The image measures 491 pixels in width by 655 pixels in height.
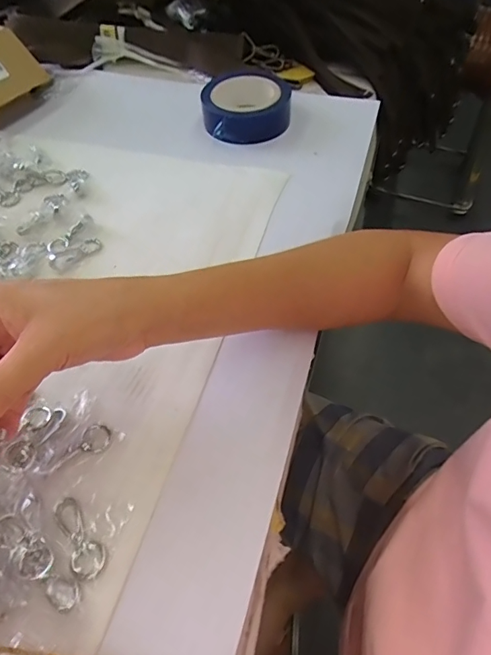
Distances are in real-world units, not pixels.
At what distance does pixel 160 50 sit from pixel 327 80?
27.7cm

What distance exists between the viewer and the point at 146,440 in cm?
34.6

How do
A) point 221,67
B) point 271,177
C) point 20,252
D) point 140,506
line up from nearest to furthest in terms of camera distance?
point 140,506 < point 20,252 < point 271,177 < point 221,67

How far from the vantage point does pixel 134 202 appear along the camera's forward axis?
1.644 feet

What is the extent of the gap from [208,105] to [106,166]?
0.510 ft

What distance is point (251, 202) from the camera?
19.79 inches

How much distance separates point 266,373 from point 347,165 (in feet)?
1.122

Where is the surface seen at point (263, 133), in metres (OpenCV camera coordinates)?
(0.024, -0.257, 0.594)

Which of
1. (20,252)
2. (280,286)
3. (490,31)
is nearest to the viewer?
(280,286)

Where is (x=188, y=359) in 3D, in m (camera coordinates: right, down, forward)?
(-0.047, 0.027, 0.373)

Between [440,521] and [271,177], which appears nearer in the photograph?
[440,521]

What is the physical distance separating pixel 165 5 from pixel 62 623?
2.640ft

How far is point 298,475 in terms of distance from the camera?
1.849 ft

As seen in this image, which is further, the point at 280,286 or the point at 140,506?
the point at 280,286

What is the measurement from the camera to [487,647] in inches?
9.37

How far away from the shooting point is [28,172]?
1.761 feet

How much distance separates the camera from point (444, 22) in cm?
69.0

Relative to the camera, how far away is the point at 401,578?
32.9 centimetres

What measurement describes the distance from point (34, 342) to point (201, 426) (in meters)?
0.140

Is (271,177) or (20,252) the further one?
(271,177)

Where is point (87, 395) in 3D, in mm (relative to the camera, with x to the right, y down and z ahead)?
(-130, 56, 369)

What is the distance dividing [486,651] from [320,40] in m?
0.766

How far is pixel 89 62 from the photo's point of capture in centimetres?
72.6
